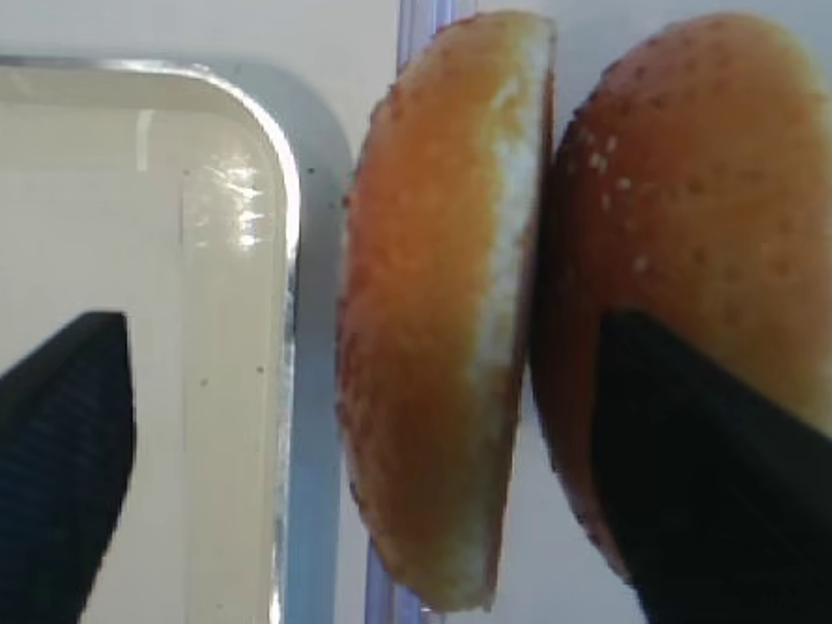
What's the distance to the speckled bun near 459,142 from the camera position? Looks like 11.3cm.
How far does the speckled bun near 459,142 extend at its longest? It measures roughly 8.0cm.
